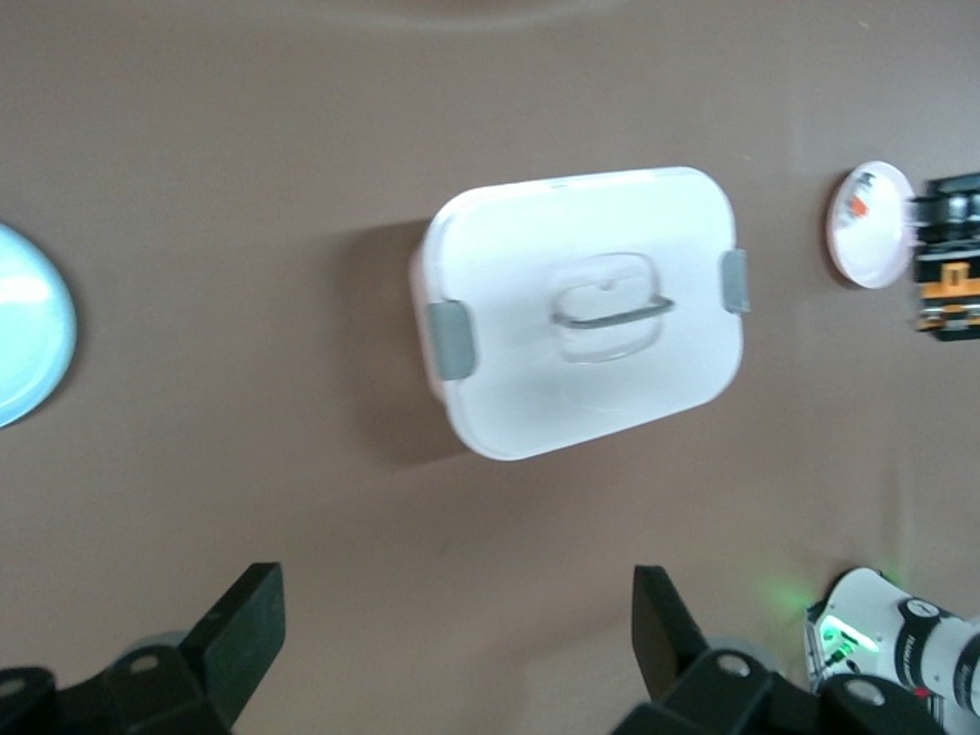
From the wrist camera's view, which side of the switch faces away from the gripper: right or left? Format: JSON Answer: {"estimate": "right"}
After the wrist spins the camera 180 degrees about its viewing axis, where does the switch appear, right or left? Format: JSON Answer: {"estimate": "left"}
